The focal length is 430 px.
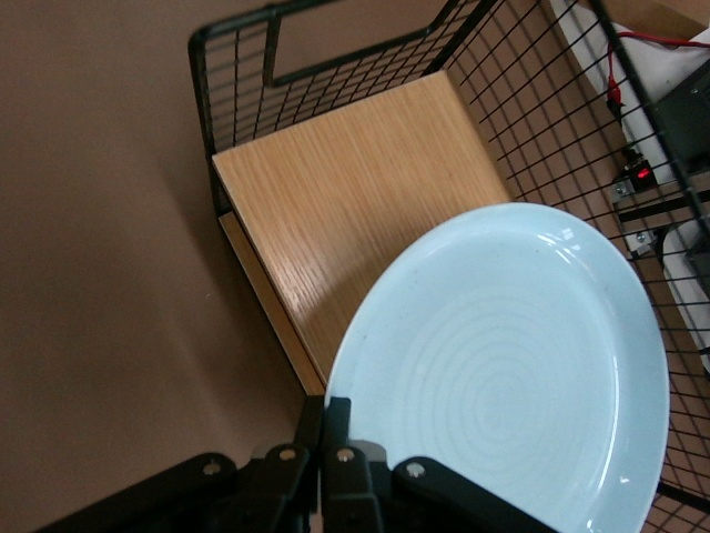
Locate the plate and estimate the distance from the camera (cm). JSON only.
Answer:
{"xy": [509, 366], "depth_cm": 18.7}

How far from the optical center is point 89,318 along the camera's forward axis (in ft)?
1.105

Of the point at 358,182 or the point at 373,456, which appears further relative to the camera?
the point at 358,182

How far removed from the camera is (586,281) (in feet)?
0.642

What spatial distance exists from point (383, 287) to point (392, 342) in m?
0.024

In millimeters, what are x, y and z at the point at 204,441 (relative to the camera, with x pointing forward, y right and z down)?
(347, -124, 141)

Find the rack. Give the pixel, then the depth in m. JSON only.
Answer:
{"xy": [355, 211], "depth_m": 0.243}

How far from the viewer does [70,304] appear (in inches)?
13.17

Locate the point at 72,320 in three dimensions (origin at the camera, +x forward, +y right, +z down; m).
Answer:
(0.334, -0.224, 0.041)

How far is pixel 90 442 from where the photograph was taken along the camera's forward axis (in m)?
0.325

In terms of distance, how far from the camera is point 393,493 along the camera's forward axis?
0.108 meters

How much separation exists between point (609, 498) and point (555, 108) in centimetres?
44.4

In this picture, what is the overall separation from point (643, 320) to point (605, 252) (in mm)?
40

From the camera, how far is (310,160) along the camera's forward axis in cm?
23.9

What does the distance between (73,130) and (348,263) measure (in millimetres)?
278

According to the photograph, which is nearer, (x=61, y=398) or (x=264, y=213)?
(x=264, y=213)

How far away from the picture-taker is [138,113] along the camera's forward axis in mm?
367

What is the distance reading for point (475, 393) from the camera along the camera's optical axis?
0.602ft

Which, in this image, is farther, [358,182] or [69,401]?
[69,401]
